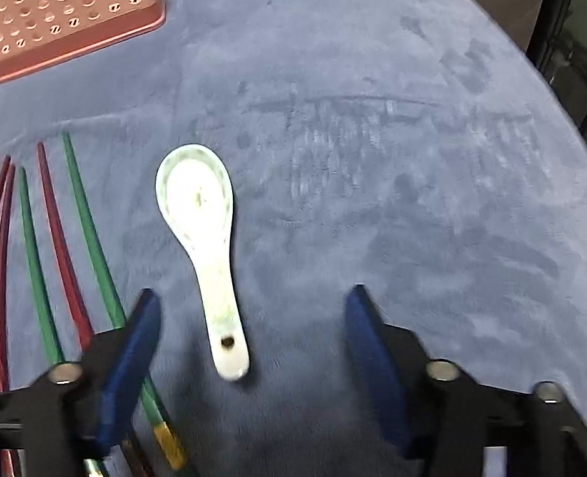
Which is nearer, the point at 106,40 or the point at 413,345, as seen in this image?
the point at 413,345

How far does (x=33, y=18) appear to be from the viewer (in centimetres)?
23.2

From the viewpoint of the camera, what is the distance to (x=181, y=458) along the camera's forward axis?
0.135 m

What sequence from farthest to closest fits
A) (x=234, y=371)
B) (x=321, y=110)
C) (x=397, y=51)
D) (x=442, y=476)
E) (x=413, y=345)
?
(x=397, y=51) → (x=321, y=110) → (x=234, y=371) → (x=413, y=345) → (x=442, y=476)

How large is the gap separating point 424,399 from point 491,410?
0.017 meters

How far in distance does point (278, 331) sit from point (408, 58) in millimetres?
210

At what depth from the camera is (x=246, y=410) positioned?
0.148 m

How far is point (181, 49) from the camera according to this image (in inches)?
10.54

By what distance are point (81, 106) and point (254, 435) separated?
0.803ft

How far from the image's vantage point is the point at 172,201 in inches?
7.30

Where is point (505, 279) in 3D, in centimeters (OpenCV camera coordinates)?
(10.4, 2.2, 17.0)

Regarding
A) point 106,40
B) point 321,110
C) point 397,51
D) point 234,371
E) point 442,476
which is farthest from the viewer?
point 106,40

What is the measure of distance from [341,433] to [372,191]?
11.8cm

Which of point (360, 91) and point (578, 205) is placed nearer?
point (578, 205)

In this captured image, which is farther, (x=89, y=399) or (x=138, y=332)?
(x=138, y=332)

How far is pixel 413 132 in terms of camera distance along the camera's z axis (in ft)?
0.709

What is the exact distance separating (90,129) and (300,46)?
16.3 cm

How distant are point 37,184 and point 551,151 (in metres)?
0.334

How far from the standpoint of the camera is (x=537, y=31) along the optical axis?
79.9cm

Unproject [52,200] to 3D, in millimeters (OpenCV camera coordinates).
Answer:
(-144, -20, 200)

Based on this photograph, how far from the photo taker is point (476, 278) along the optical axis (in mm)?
171

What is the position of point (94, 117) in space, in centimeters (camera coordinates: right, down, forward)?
(-13.8, -8.3, 23.4)

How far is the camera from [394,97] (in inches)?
9.08
